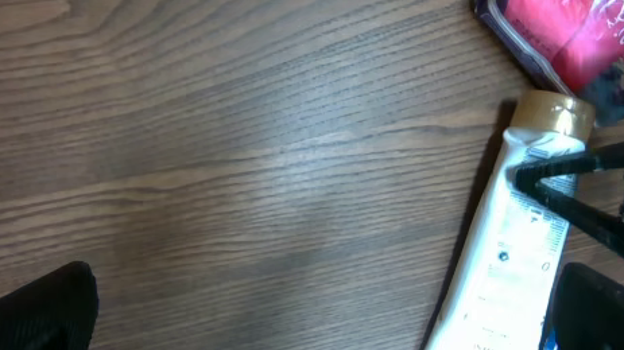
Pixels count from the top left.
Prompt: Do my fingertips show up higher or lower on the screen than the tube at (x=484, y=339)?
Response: higher

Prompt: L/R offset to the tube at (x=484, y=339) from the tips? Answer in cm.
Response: right: 10.8cm

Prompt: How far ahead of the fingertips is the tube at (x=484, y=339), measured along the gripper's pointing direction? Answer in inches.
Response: around 4.8in

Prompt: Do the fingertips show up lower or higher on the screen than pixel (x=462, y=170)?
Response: lower

